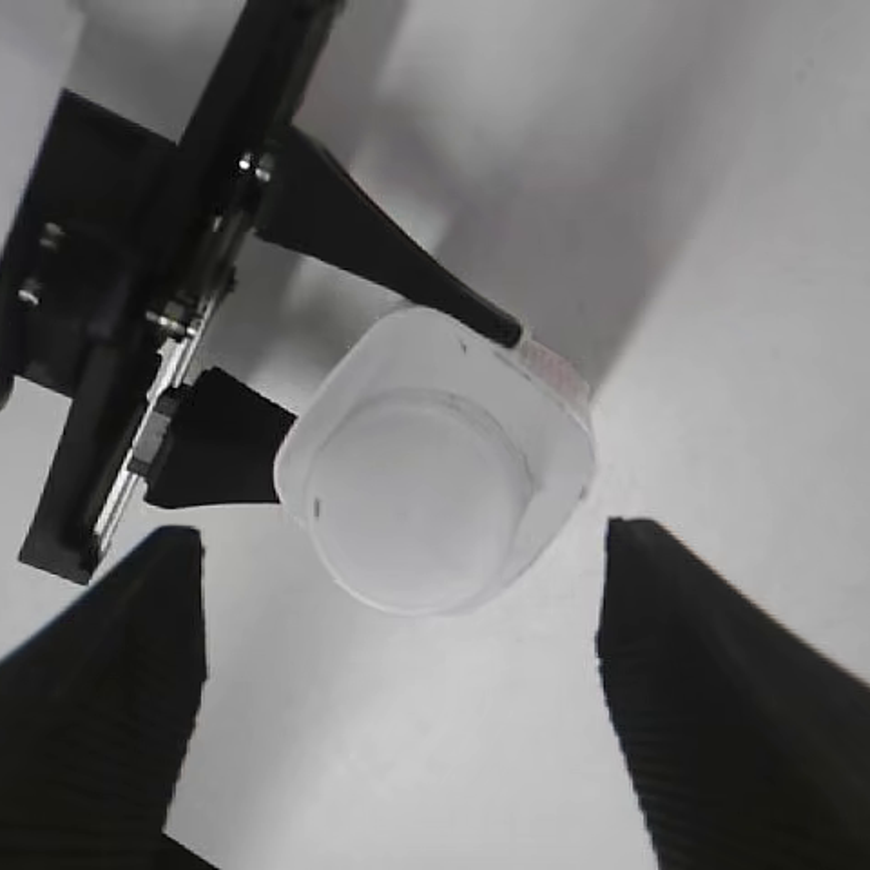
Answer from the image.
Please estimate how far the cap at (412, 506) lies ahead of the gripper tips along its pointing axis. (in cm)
3.2 centimetres
